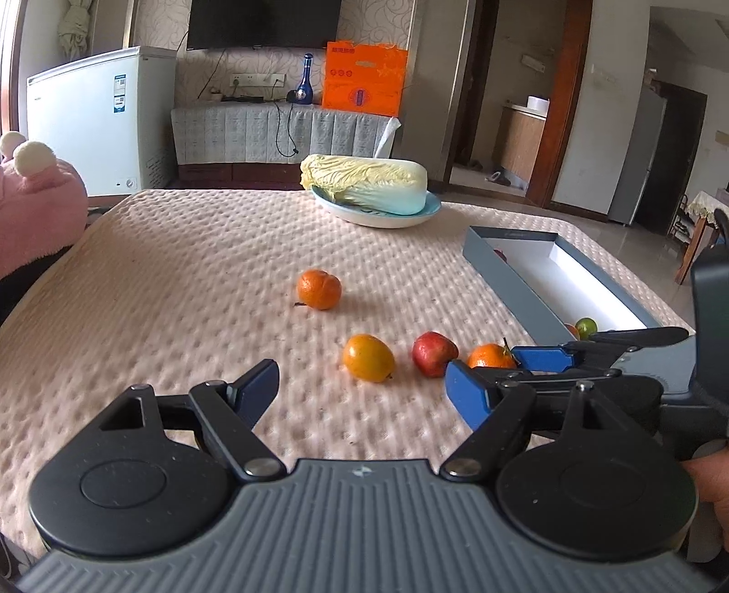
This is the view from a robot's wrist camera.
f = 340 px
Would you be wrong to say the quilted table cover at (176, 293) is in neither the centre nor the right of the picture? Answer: no
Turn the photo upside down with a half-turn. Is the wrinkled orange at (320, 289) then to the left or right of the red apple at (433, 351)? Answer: right
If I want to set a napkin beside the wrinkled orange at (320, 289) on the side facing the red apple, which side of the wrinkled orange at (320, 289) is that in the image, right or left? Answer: right
